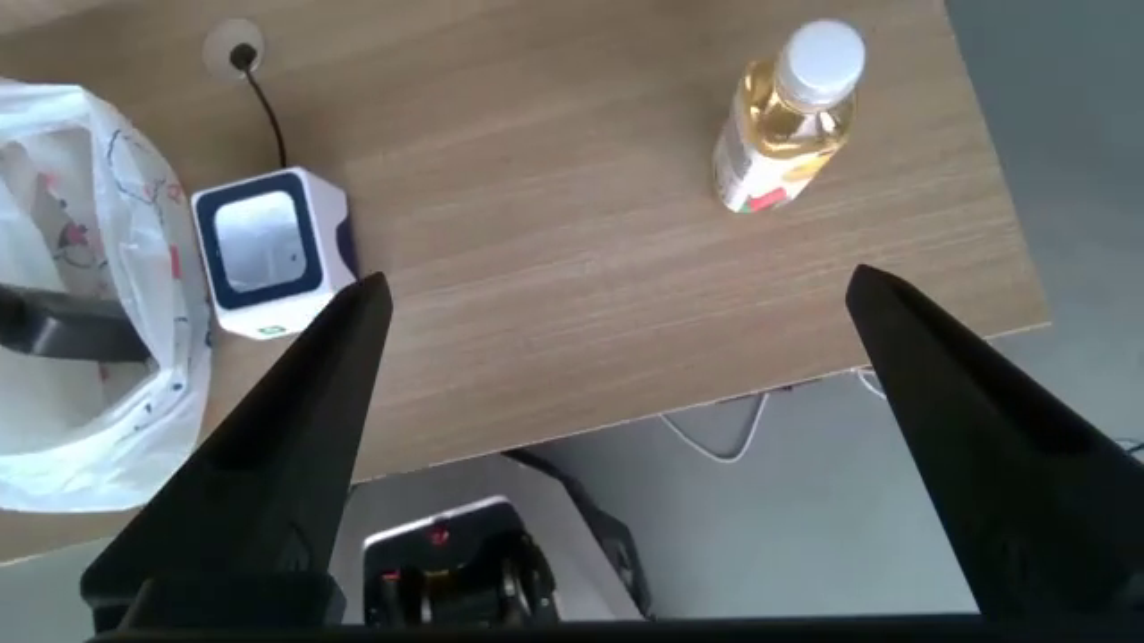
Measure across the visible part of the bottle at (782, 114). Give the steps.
Physical size ≈ 6.7 cm
Edge pixels: (735, 98), (846, 138)
Apparent size = √((846 - 735)² + (138 - 98)²) = 118 px
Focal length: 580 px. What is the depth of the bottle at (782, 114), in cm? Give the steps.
Distance = focal length × physical size / apparent size = 580 × 6.7 / 118 = 32.9 cm
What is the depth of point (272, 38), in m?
0.525
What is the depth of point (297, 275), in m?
0.429
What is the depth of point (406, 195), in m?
0.492
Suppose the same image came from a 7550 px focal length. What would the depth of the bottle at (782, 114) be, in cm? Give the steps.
Distance = focal length × physical size / apparent size = 7550 × 6.7 / 118 = 428.7 cm
